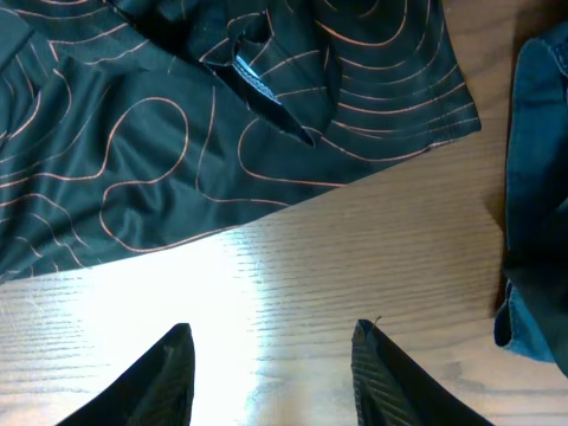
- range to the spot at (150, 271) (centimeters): 24.5
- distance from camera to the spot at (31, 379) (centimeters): 26.1
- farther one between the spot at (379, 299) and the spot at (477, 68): spot at (379, 299)
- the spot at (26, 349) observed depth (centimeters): 25.4
